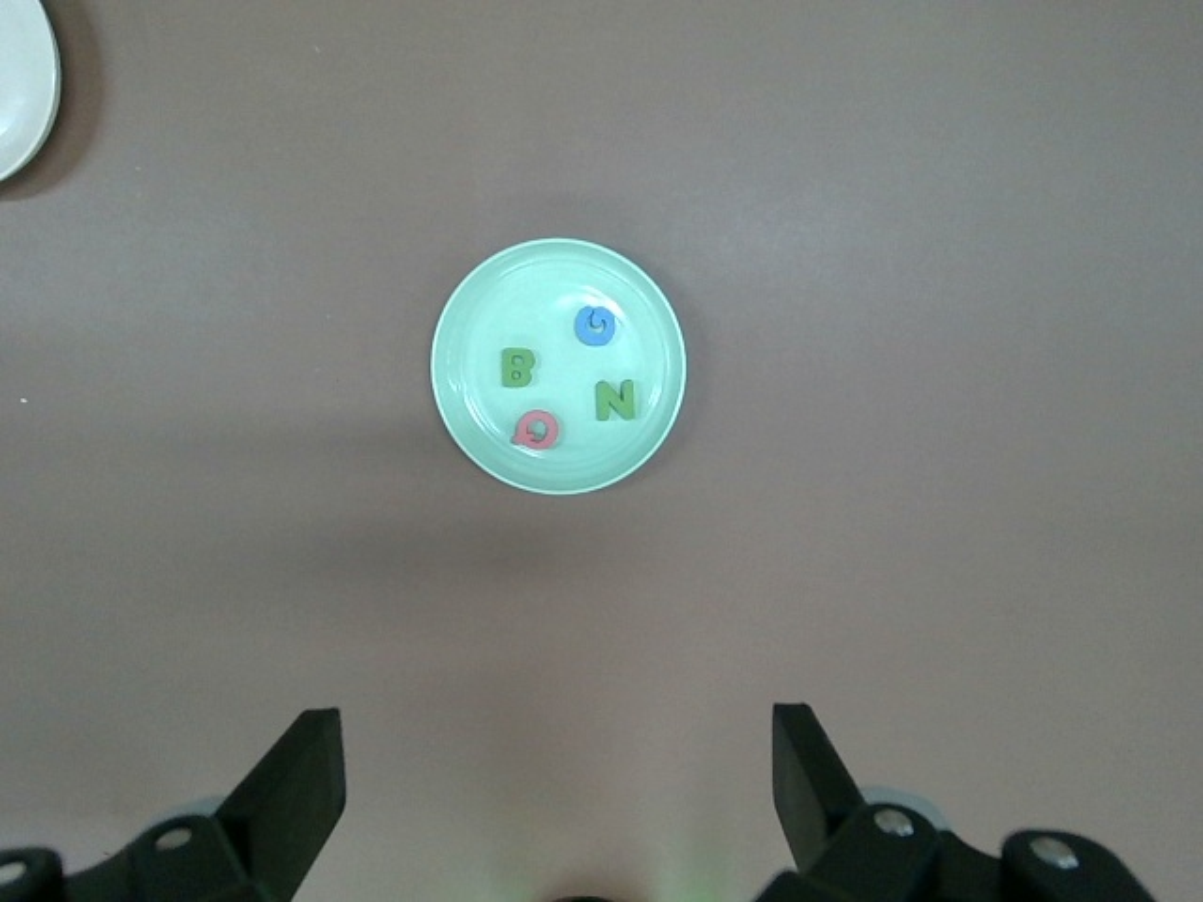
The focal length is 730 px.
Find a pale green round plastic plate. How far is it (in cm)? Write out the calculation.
Location: (557, 356)
Edges: (431, 366), (685, 366)
Span in the image = 685 − 431 = 254 px
Physical span ≈ 19.8 cm
Depth = focal length × physical span ÷ span in the image = 730 × 19.8 ÷ 254 = 56.9 cm
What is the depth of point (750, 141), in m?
0.55
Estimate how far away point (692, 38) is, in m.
0.54
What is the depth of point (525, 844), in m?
0.67
